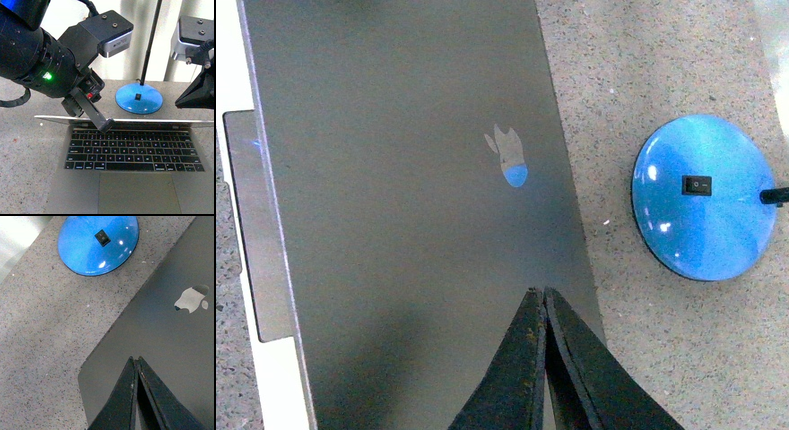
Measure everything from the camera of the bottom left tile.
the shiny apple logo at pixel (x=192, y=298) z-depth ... 9.0 inches
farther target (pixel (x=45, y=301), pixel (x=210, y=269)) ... pixel (x=45, y=301)
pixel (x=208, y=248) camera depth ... 9.3 inches
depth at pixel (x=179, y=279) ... 9.5 inches
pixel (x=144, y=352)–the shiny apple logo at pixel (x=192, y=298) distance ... 3.7 inches
